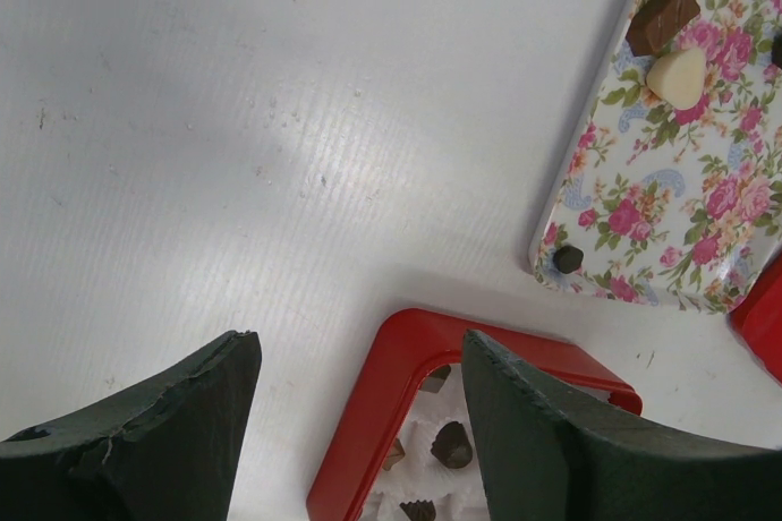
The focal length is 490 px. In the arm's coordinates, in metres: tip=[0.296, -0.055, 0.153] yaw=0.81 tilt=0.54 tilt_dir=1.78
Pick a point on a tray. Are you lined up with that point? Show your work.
Tray: pixel (683, 181)
Spot straight below the gripper: (279, 209)
Offset right in the image ~ 0.275 m
Offset up in the image ~ -0.003 m
Image right, in the arm's axes = (cos(yaw), sin(yaw)) = (cos(0.81), sin(0.81)) = (0.689, 0.724)
Image up, in the arm's axes = (-sin(yaw), cos(yaw)) = (-0.724, 0.689)
Move = offset right * image right + offset up * image up = 0.275 * (0.689, 0.724) + (-0.003) * (-0.724, 0.689) = (0.192, 0.197) m
Target = tip + move = (0.296, -0.055) + (0.192, 0.197) = (0.488, 0.142) m
Length of the move = sqrt(0.192**2 + 0.197**2) = 0.275 m
Lined up (within 0.02 m)? 0.275 >= 0.02, so no
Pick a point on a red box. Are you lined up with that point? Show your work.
Red box: pixel (416, 346)
Spot straight below the gripper: (279, 209)
Offset right in the image ~ 0.065 m
Offset up in the image ~ -0.074 m
Image right, in the arm's axes = (cos(yaw), sin(yaw)) = (cos(0.81), sin(0.81)) = (0.689, 0.724)
Image up, in the arm's axes = (-sin(yaw), cos(yaw)) = (-0.724, 0.689)
Move = offset right * image right + offset up * image up = 0.065 * (0.689, 0.724) + (-0.074) * (-0.724, 0.689) = (0.098, -0.004) m
Target = tip + move = (0.296, -0.055) + (0.098, -0.004) = (0.394, -0.059) m
Length of the move = sqrt(0.098**2 + (-0.004)**2) = 0.098 m
Lined up (within 0.02 m)? 0.098 >= 0.02, so no
